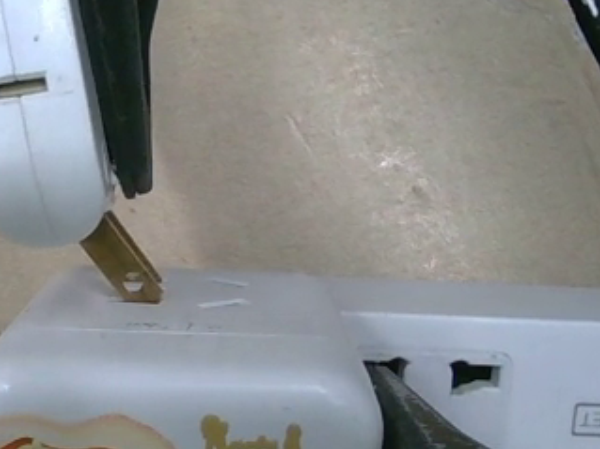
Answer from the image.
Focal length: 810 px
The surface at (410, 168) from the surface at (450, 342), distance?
roughly 7.4 centimeters
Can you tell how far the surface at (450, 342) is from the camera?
roughly 16.6 centimeters
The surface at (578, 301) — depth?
roughly 18.4 centimeters
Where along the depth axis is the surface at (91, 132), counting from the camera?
roughly 9.9 centimeters
